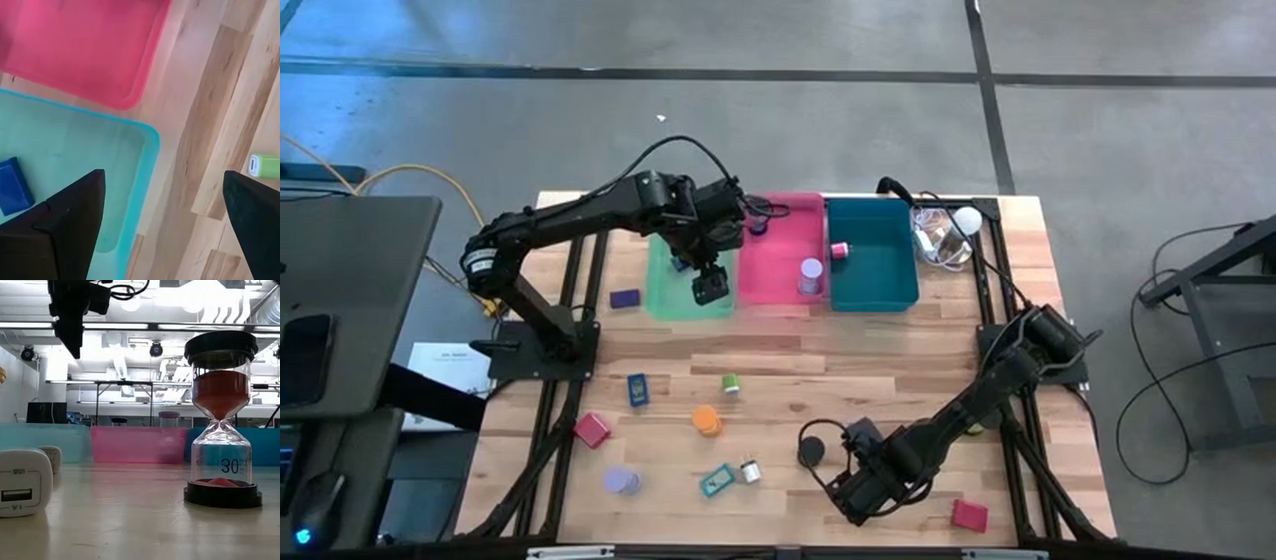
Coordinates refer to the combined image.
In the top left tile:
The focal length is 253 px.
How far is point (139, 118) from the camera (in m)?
0.31
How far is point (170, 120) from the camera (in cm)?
31.2
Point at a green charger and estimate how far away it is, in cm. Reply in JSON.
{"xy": [270, 165], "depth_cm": 29.5}
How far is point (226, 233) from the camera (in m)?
0.33
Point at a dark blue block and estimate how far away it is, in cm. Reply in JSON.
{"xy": [9, 185], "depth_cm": 28.9}
